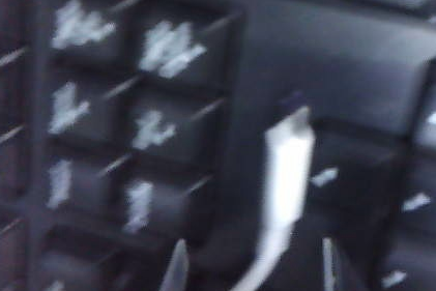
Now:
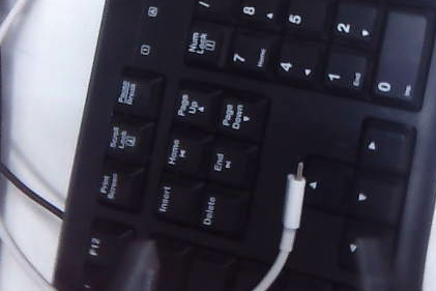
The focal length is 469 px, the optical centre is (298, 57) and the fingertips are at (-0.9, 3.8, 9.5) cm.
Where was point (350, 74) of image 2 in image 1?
out of view
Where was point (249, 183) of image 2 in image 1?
[209, 159]
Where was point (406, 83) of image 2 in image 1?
out of view
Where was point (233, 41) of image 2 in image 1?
out of view
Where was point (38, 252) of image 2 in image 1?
out of view
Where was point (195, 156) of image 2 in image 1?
[102, 118]
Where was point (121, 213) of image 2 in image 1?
out of view
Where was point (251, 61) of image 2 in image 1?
out of view
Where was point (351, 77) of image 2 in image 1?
out of view
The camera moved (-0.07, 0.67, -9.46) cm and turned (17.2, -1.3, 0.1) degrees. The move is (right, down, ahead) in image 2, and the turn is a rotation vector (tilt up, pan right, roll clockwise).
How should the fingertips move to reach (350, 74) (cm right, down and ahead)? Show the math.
Match in image 1: out of view, so can't triangulate
Estimated depth: about 17.3 cm
Right of the camera = (x - centre x) * depth / focal length = (350 - 298) * 17.3 / 469 = 1.9 cm
Down from the camera = (y - centre y) * depth / focal length = (74 - 57) * 17.3 / 469 = 0.6 cm
From the fingertips = (right, down, depth) - fingertips = (1.9, 0.6, 17.3) - (-0.9, 3.8, 9.5) = (2.8, -3.2, 7.8) cm
Between the fingers? no
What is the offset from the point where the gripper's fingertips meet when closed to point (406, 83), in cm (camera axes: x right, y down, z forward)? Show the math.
Match in image 1: out of view, so can't triangulate
Estimated depth: about 17.0 cm
Right of the camera = (x - centre x) * depth / focal length = (406 - 298) * 17.0 / 469 = 3.9 cm
Down from the camera = (y - centre y) * depth / focal length = (83 - 57) * 17.0 / 469 = 0.9 cm
From the fingertips = (right, down, depth) - fingertips = (3.9, 0.9, 17.0) - (-0.9, 3.8, 9.5) = (4.8, -2.9, 7.5) cm
Between the fingers? no
